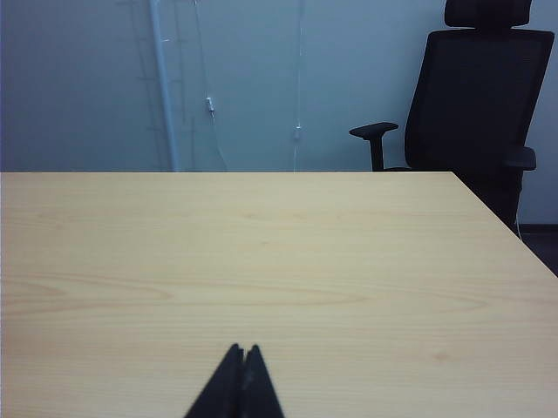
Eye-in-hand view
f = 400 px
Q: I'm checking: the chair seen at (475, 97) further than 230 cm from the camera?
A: no
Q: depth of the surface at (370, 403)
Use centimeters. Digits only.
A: 28.1
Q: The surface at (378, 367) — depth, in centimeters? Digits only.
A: 31.1
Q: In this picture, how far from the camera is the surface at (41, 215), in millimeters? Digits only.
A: 581
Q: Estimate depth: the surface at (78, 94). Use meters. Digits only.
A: 1.825
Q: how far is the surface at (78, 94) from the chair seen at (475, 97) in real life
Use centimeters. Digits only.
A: 168.0
